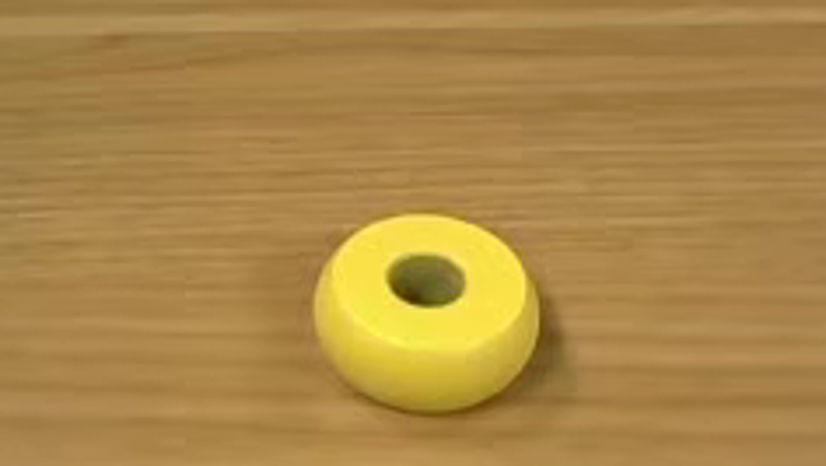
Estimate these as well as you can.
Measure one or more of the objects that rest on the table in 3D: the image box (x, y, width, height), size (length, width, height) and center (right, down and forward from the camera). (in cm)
1. yellow ring: [315, 214, 224, 199], [4.7, 3.8, 2.1], [0.2, 2.0, 30.4] cm

